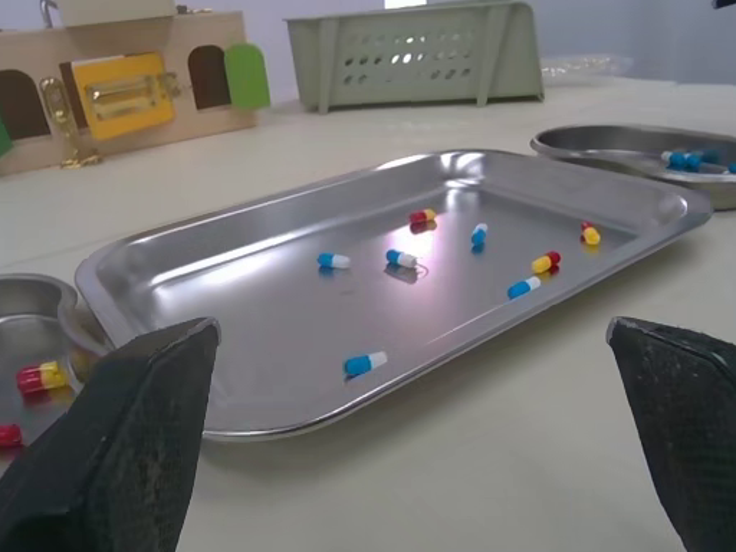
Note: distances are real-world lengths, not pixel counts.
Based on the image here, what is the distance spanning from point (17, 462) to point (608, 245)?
308 millimetres

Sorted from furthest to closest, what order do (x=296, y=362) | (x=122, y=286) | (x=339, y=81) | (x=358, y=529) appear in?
(x=339, y=81), (x=122, y=286), (x=296, y=362), (x=358, y=529)

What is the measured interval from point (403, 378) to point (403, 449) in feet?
0.08

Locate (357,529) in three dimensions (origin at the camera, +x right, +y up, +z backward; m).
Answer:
(-0.003, -0.072, -0.161)

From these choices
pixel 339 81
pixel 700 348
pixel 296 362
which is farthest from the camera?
pixel 339 81

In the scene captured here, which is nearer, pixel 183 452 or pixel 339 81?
pixel 183 452

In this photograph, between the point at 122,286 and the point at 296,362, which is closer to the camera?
the point at 296,362

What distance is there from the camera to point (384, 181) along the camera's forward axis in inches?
16.38

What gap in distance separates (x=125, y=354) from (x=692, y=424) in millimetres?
79

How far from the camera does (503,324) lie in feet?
0.70

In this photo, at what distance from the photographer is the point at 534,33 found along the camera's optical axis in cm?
67.6

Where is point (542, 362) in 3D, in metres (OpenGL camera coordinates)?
(0.069, -0.034, -0.222)

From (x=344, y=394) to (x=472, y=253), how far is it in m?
0.16

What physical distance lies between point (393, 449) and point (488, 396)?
43 millimetres

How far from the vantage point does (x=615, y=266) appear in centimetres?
25.1

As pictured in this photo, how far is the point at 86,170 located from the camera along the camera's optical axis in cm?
60.9

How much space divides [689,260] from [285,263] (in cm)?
21.9

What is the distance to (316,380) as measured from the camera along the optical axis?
8.85 inches

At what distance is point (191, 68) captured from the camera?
68.4 cm

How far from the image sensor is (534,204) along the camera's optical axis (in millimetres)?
382

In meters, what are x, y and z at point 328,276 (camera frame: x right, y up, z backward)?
(-0.021, -0.001, -0.317)

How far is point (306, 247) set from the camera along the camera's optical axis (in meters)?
0.36

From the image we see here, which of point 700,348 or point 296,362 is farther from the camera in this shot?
point 296,362
